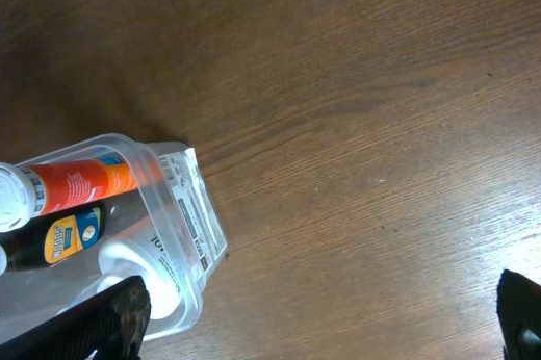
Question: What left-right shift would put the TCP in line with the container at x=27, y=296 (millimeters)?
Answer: Left: 285mm.

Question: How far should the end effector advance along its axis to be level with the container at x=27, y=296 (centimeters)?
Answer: 18.0cm.

